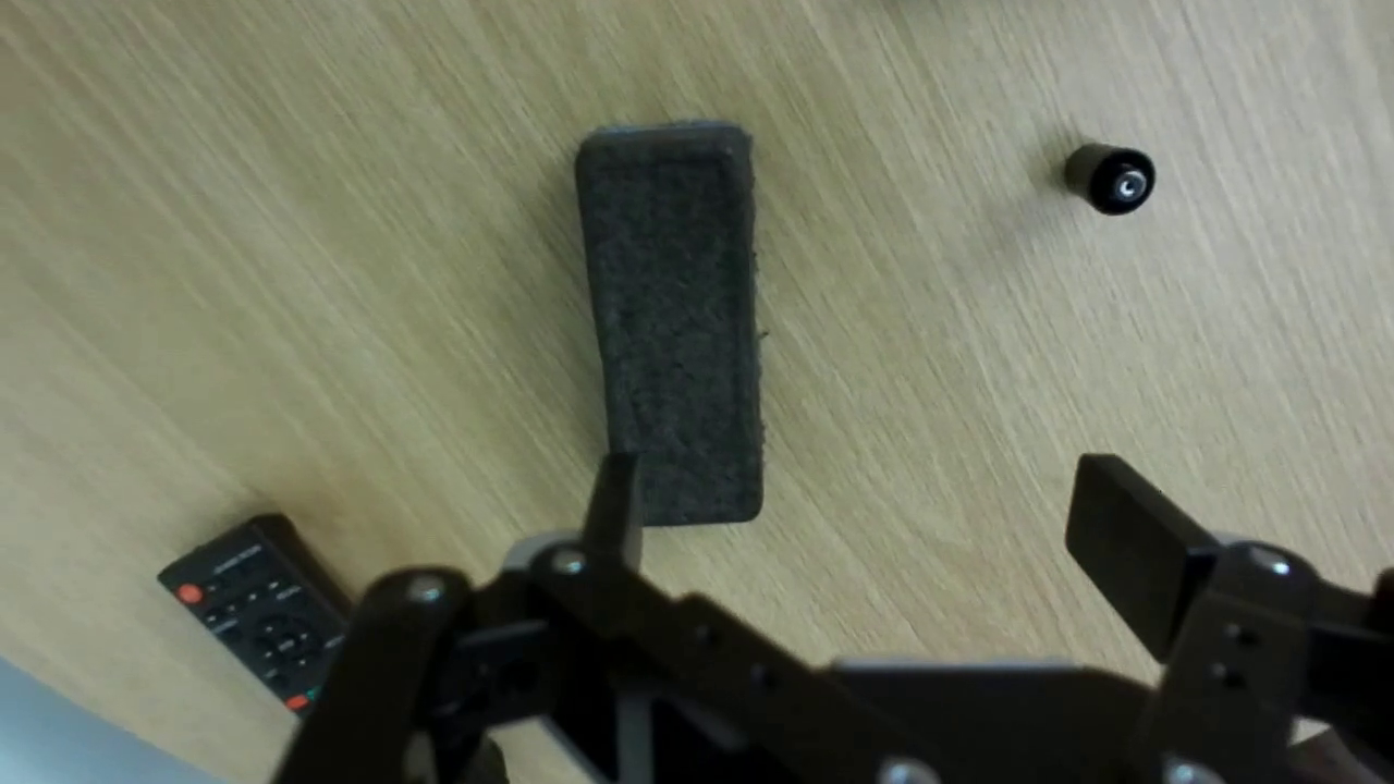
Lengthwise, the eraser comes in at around 12.8cm.
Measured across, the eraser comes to 4.8cm.
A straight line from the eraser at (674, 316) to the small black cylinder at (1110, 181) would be 12.6cm long.
